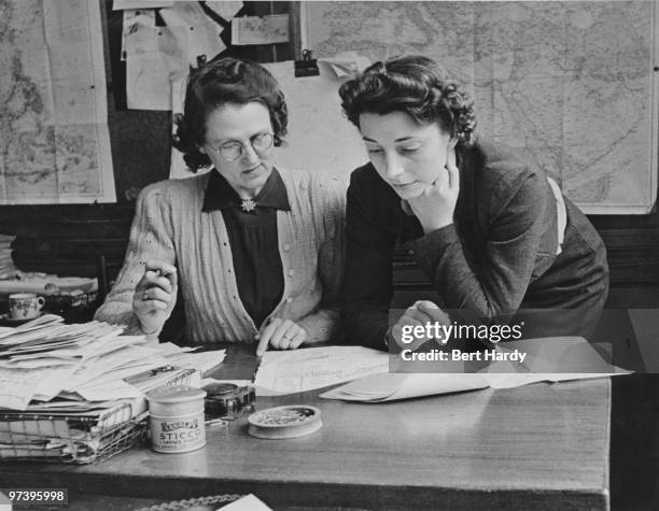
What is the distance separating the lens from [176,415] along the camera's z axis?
0.87 metres

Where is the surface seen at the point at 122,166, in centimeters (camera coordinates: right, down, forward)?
(-58, -25, 211)

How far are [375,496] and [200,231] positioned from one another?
92cm

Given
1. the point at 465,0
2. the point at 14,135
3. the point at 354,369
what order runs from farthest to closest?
1. the point at 14,135
2. the point at 465,0
3. the point at 354,369

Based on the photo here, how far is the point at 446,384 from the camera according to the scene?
104cm

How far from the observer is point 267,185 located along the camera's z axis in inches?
62.9

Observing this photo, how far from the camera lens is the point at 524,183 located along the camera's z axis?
51.4 inches

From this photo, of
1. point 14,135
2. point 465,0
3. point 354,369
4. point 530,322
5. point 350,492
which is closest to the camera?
point 350,492

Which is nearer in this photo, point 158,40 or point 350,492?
point 350,492

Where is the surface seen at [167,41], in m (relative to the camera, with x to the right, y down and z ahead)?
(-0.43, -0.57, 2.03)

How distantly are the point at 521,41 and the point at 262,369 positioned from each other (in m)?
1.08

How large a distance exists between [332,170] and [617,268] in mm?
750

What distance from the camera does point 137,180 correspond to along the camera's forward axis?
2.10 m

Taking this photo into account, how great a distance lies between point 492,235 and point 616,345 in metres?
0.68

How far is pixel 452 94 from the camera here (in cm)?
134

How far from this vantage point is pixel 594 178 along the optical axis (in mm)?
1820

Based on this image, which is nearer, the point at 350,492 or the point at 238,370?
the point at 350,492

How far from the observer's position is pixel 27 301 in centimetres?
186

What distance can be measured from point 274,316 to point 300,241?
0.55 feet

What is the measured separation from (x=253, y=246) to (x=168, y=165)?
23.7 inches

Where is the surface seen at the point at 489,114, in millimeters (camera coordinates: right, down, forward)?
(391, -345, 1854)

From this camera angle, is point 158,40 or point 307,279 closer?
point 307,279

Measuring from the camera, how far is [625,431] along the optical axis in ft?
5.96
